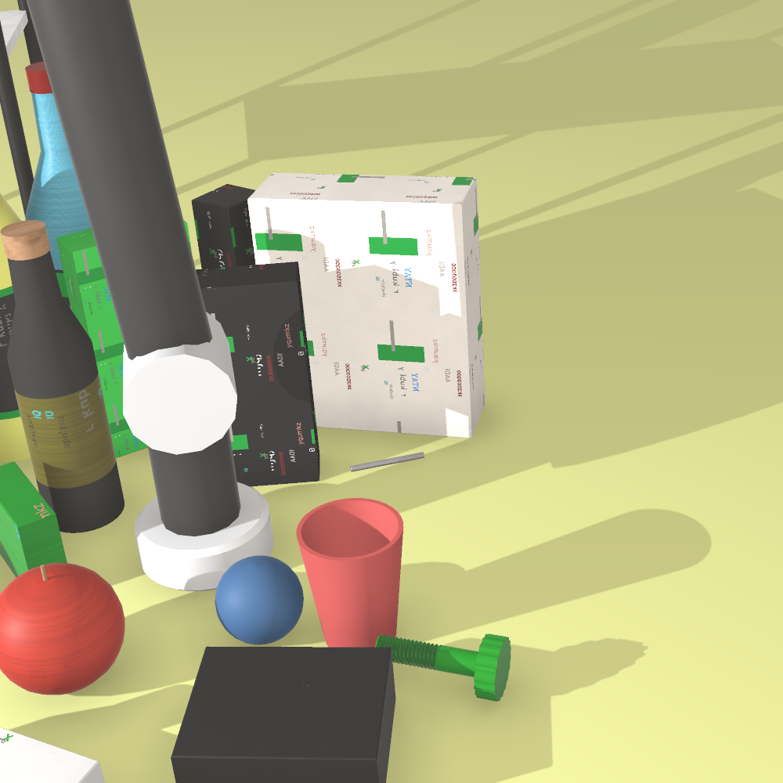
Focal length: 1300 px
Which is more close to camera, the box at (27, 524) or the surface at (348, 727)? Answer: Of the box at (27, 524) and the surface at (348, 727), the one in front from the camera's view is the surface at (348, 727).
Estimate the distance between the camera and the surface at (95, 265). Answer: The estimated depth of the surface at (95, 265) from the camera is 0.978 metres.
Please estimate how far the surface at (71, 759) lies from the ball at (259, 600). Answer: The straight-line distance between the surface at (71, 759) and the ball at (259, 600) is 0.156 metres.
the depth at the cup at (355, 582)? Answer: The estimated depth of the cup at (355, 582) from the camera is 0.781 metres.
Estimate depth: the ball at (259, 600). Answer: The depth of the ball at (259, 600) is 0.805 metres.
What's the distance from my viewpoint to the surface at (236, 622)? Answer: The z-distance from the camera to the surface at (236, 622) is 0.810 metres.
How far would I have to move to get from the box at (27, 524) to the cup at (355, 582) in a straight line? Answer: Measured in 3D, the distance from the box at (27, 524) to the cup at (355, 582) is 0.232 metres.
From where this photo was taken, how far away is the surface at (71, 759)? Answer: The surface at (71, 759) sits 0.700 metres from the camera.
